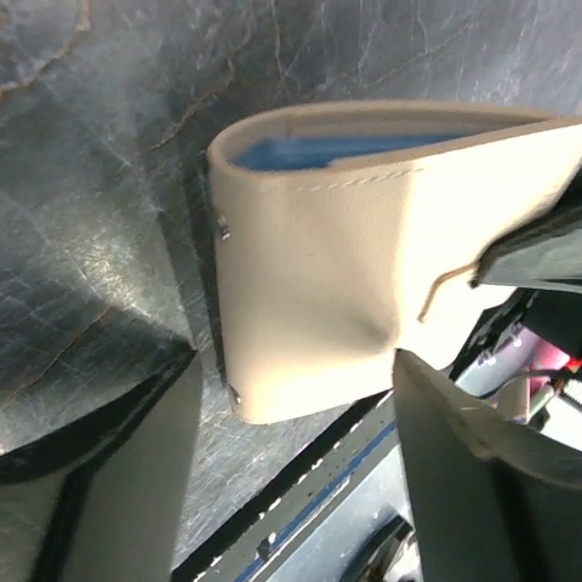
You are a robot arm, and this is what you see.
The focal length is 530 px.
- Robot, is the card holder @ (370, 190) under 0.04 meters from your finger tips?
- no
